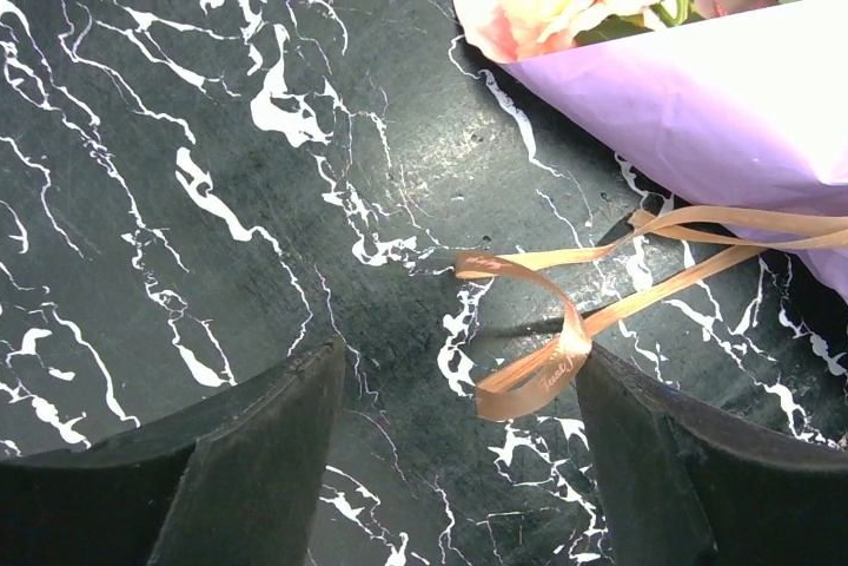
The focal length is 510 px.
**Question:** Suppose a half-photo thumbnail must exclude the bouquet at (x=788, y=111). Which half, right or left, should it show?
**Answer:** left

**Question:** Suppose the bouquet at (x=788, y=111) is slid to the left in the camera's view while the gripper stays still. Relative to the gripper, is the bouquet at (x=788, y=111) moving toward it or away from it?
**Answer:** toward it

